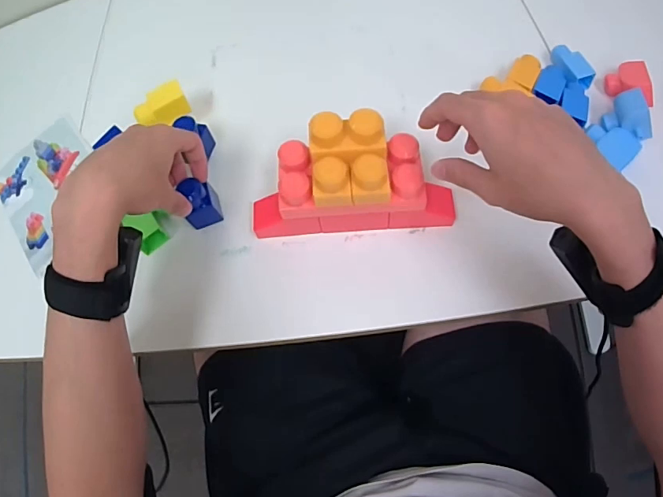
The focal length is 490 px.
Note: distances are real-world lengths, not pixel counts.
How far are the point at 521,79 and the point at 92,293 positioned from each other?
475 millimetres

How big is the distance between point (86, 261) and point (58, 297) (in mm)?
40

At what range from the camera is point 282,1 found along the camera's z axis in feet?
1.98

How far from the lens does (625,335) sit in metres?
0.29

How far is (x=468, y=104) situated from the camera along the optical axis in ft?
1.01

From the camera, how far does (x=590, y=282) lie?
310mm

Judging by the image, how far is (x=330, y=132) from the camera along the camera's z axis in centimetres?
38.7

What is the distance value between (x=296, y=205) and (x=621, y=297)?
0.904 ft

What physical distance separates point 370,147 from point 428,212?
0.323ft

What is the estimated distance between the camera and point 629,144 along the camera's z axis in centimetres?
46.2

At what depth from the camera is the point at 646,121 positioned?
17.58 inches

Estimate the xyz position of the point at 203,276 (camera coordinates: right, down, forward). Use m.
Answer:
(-0.125, 0.027, 0.462)

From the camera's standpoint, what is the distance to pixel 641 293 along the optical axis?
10.37 inches

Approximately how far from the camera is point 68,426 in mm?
300

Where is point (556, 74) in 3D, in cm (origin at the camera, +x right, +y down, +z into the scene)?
(26.4, -20.2, 49.4)

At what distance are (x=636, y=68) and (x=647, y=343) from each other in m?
0.39

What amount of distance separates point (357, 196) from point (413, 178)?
0.164 ft

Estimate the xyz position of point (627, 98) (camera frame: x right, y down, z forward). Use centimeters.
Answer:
(33.0, -16.6, 44.8)
